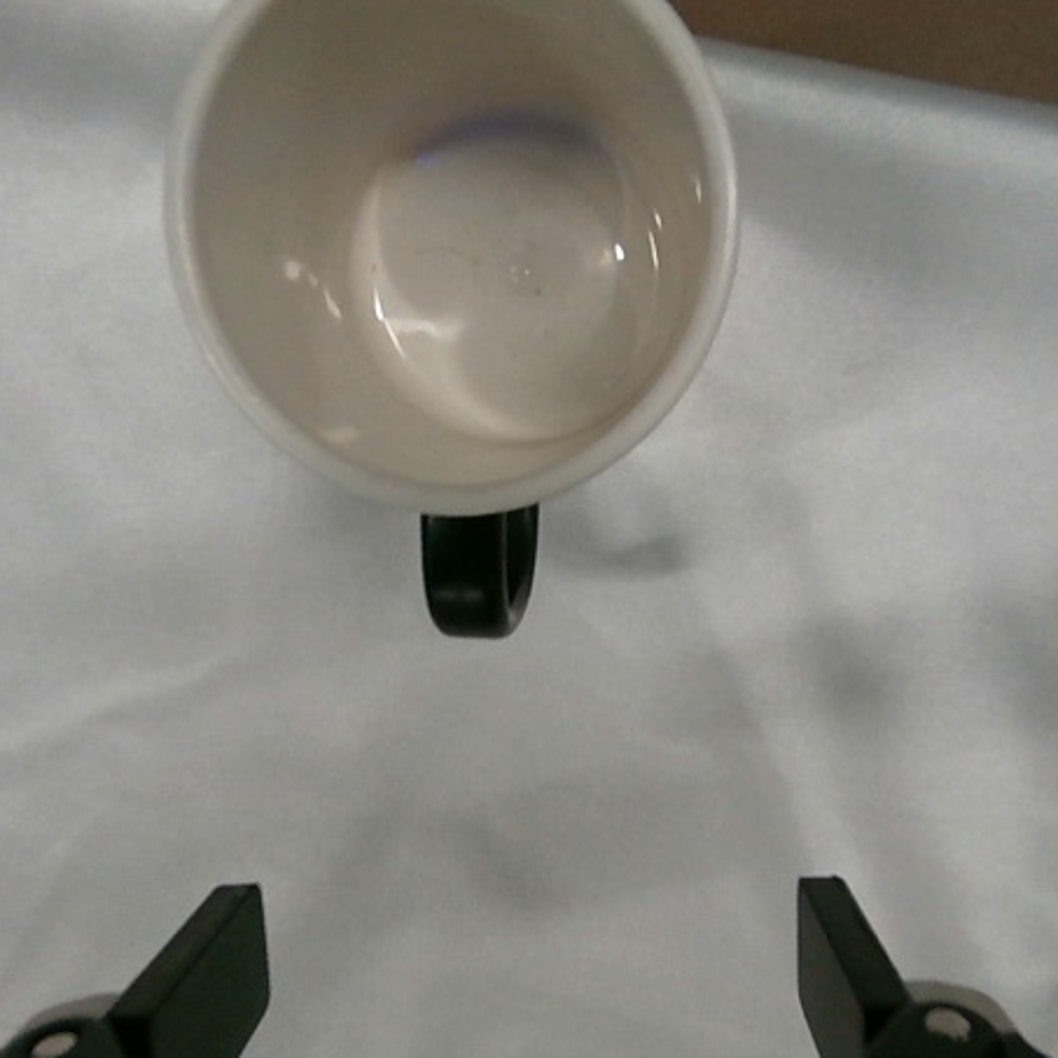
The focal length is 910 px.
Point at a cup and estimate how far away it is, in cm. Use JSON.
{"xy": [545, 316], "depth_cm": 20.1}
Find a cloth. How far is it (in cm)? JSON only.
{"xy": [944, 617], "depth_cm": 24.0}
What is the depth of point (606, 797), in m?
0.258
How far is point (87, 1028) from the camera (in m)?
0.106
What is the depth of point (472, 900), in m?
0.267
